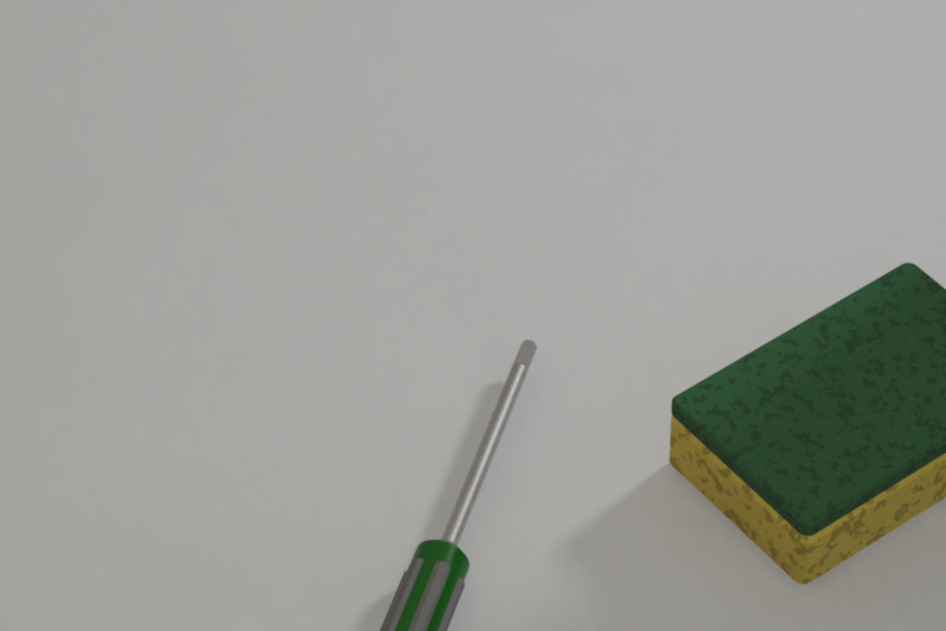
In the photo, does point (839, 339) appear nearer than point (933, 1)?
Yes

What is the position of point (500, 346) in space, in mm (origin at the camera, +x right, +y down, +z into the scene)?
(8, 9, 844)

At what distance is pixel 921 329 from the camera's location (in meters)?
0.81

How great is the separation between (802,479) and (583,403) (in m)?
0.08

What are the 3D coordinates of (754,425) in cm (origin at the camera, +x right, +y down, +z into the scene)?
(7.5, 2.9, 78.5)

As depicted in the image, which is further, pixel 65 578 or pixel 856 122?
pixel 856 122

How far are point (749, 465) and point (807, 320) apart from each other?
2.22 inches

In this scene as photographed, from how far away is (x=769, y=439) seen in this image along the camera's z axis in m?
0.78

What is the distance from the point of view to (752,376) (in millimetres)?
798

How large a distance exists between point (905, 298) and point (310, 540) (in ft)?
0.58

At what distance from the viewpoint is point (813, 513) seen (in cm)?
76.3

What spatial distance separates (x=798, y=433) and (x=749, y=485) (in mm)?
20

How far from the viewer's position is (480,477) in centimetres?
79.7

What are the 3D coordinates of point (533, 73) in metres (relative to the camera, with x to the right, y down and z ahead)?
(0.019, -0.076, 0.927)

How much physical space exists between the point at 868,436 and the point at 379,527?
0.439 ft

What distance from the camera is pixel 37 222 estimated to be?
2.901 ft

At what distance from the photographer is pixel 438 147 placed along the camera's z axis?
2.965ft

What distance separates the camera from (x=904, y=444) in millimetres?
779

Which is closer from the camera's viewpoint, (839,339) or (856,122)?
(839,339)

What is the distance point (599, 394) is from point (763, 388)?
0.06 metres

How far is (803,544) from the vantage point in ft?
2.52
